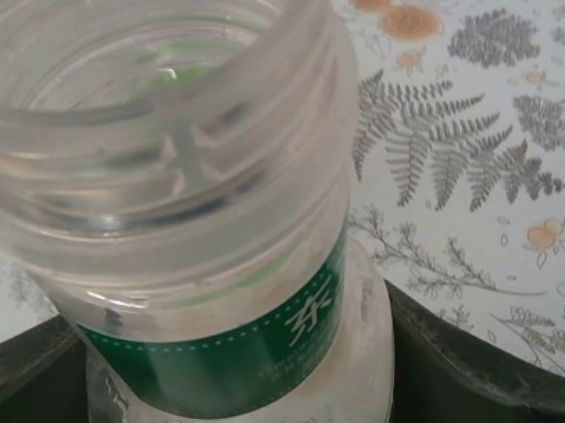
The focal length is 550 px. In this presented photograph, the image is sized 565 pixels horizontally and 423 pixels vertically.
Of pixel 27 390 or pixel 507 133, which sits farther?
pixel 507 133

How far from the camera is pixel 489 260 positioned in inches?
10.95

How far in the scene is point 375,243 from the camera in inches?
11.45

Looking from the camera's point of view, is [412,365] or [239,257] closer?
[239,257]

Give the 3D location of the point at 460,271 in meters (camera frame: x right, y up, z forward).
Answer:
(0.088, -0.030, 0.276)

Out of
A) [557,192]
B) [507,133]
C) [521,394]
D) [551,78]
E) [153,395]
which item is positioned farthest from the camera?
[551,78]

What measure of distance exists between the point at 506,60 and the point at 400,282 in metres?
0.183

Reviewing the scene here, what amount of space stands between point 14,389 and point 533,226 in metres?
0.272

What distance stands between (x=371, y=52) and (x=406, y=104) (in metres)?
0.058

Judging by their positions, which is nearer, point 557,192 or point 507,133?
point 557,192

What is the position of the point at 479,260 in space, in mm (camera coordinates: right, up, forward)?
(99, -24, 279)

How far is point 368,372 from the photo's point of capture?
112mm

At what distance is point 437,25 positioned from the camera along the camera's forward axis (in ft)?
1.289

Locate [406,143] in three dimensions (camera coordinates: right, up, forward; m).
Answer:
(0.074, 0.041, 0.330)

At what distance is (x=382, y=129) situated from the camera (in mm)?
339

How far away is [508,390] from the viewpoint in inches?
2.94

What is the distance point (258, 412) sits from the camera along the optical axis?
103 mm

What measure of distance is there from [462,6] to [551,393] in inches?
15.15

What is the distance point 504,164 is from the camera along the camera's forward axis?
1.025ft

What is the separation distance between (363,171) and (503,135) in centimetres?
8.6

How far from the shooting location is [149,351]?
84mm

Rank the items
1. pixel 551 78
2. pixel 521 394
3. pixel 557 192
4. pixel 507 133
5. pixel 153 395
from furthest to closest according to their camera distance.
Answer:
pixel 551 78, pixel 507 133, pixel 557 192, pixel 153 395, pixel 521 394

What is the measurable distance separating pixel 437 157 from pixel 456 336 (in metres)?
0.235
